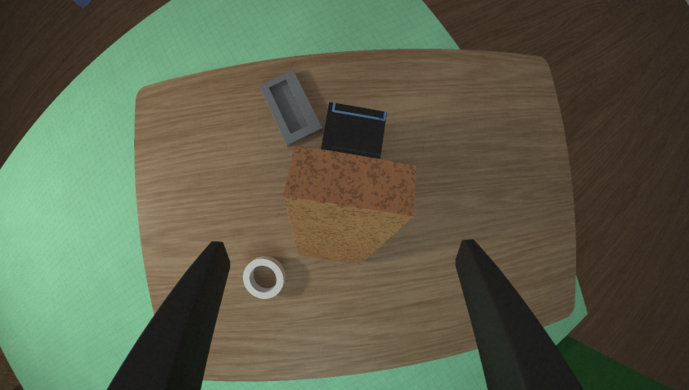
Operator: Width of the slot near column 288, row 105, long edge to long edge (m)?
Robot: 0.02 m
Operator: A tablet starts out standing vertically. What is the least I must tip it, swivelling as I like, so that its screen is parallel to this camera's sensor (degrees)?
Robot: 87°
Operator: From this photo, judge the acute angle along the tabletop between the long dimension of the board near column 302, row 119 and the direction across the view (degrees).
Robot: 64°
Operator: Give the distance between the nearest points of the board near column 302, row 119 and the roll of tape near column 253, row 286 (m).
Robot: 0.13 m
